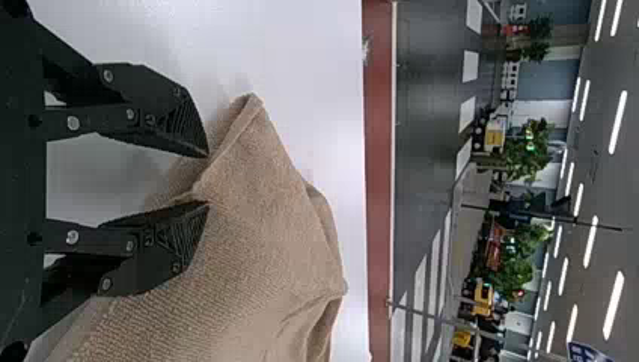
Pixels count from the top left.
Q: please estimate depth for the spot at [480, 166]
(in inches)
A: 315.9 in.
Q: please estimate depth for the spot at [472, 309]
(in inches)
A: 325.2 in.
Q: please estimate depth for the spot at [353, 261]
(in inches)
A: 18.6 in.
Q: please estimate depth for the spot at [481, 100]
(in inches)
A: 330.5 in.
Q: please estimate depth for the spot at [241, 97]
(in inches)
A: 10.6 in.
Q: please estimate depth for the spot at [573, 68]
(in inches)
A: 451.9 in.
